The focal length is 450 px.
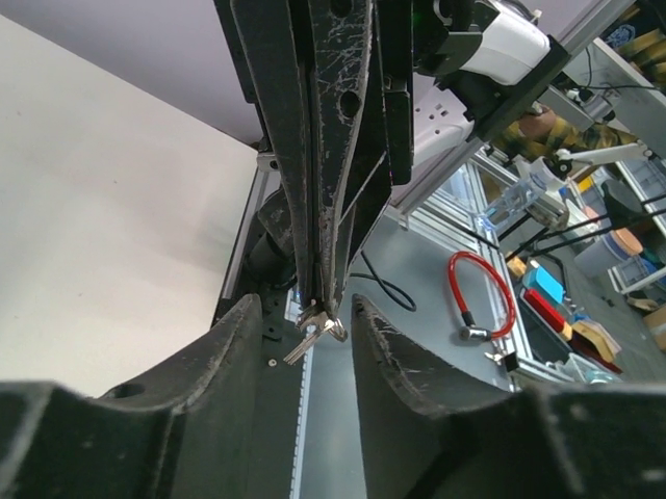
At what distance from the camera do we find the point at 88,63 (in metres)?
0.649

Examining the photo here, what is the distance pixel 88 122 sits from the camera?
58.2cm

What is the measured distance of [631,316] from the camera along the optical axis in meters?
3.560

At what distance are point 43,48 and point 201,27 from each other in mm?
227

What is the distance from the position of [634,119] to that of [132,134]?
93.4 cm

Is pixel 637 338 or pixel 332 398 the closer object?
pixel 332 398

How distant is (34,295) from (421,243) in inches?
25.45

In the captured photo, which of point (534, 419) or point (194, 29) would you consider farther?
point (194, 29)

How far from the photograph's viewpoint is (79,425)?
3.9 centimetres

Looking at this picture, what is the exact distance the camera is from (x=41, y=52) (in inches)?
23.86

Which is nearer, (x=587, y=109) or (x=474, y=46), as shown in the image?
(x=474, y=46)

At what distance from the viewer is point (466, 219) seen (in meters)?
1.031

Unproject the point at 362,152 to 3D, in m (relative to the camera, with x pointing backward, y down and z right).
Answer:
(-0.198, -0.043, 0.013)

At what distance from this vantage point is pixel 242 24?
0.520 ft

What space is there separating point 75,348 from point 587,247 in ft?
12.730

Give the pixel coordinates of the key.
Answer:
[305, 344]

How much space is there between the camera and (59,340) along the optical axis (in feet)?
1.330

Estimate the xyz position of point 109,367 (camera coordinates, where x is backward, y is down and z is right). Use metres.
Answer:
(-0.417, 0.114, -0.215)
